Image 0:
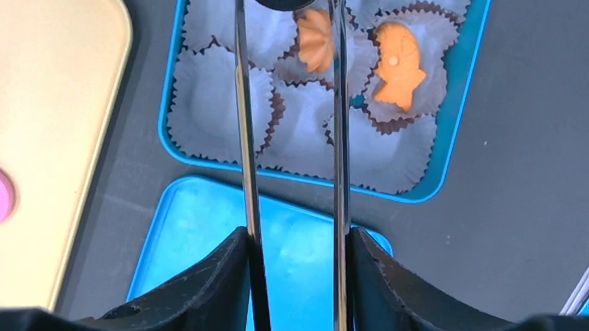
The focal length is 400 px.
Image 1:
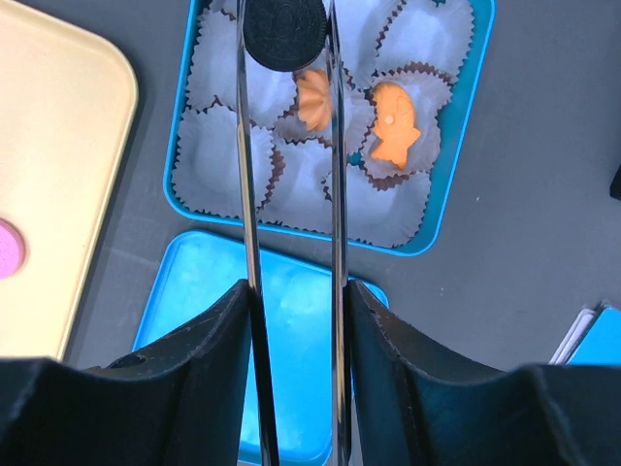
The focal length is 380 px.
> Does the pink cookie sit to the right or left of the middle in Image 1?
Left.
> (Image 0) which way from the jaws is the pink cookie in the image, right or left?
Left.
